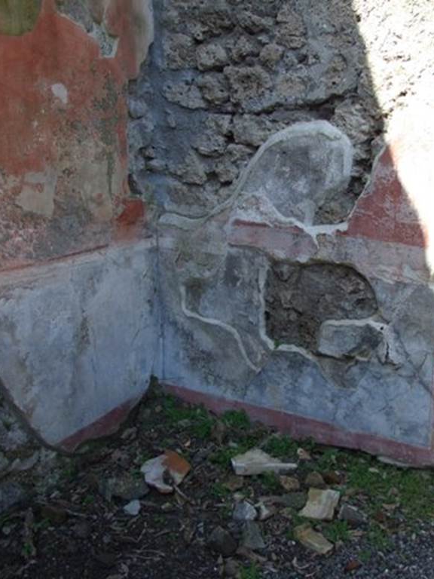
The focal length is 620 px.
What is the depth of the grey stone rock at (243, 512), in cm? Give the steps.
Endpoints: (232, 512), (257, 512)
Physical span ≈ 7.8 cm
Span in pixels = 257 − 232 = 25 px
Depth = focal length × physical span ÷ span in pixels = 620 × 7.8 ÷ 25 = 193.4 cm
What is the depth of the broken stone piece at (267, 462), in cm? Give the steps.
Endpoints: (233, 470), (297, 464)
Physical span ≈ 22.8 cm
Span in pixels = √((297 − 233)² + (470 − 464)²) = 64 px
Depth = focal length × physical span ÷ span in pixels = 620 × 22.8 ÷ 64 = 220.9 cm
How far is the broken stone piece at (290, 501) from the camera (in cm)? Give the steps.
Endpoints: (273, 496), (305, 501)
Physical span ≈ 10.7 cm
Span in pixels = √((305 − 273)² + (501 − 496)²) = 32 px
Depth = focal length × physical span ÷ span in pixels = 620 × 10.7 ÷ 32 = 207.3 cm
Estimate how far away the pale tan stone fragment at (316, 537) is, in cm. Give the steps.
Endpoints: (295, 527), (329, 552)
Physical span ≈ 12.6 cm
Span in pixels = √((329 − 295)² + (552 − 527)²) = 42 px
Depth = focal length × physical span ÷ span in pixels = 620 × 12.6 ÷ 42 = 186.0 cm
